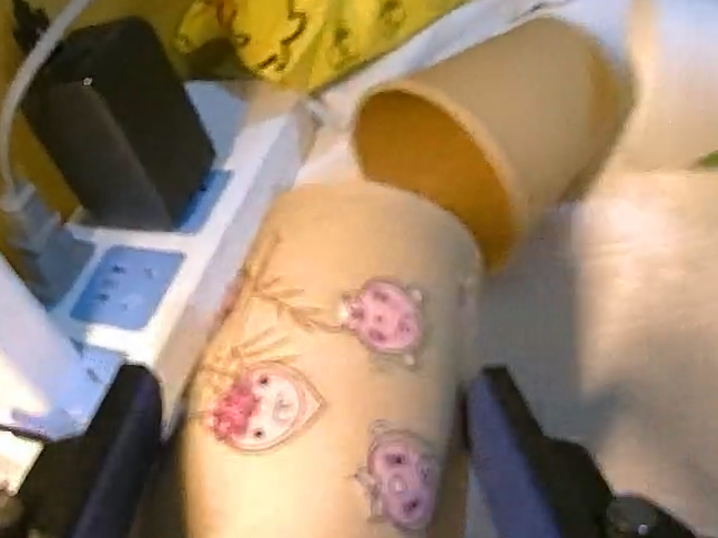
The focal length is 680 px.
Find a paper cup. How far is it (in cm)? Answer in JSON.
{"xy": [501, 129], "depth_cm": 18.6}
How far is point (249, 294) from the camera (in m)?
0.129
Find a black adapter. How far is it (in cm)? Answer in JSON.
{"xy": [112, 113], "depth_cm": 20.6}
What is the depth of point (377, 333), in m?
0.116
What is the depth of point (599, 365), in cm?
18.7
